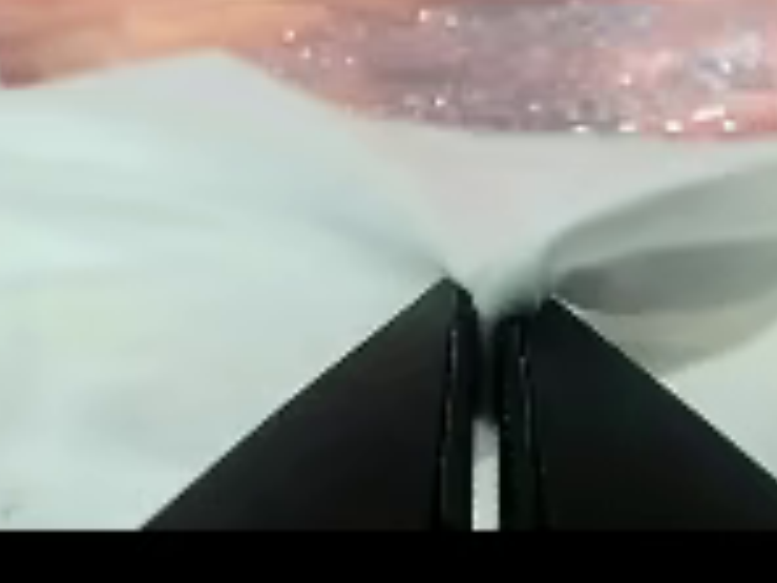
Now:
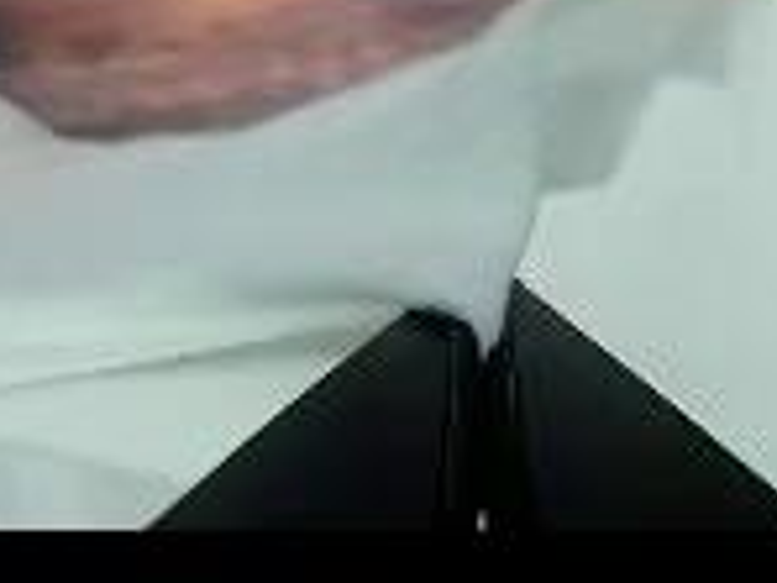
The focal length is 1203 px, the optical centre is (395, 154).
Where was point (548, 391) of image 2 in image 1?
on the gripper
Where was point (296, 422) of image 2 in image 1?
on the gripper
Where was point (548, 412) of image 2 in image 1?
on the gripper
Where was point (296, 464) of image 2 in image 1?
on the gripper
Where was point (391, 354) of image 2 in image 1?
on the gripper
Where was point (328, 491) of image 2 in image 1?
on the gripper
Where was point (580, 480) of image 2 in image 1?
on the gripper
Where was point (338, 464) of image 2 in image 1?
on the gripper
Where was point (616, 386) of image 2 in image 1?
on the gripper
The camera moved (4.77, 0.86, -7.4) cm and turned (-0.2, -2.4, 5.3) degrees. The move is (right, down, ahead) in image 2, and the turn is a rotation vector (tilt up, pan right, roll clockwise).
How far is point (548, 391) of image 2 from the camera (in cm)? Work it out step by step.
Same point in image 1: it moves with the camera, so can't triangulate
Depth ≈ 13.3 cm
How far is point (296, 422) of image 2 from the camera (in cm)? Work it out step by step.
Same point in image 1: it moves with the camera, so can't triangulate
Depth ≈ 12.3 cm
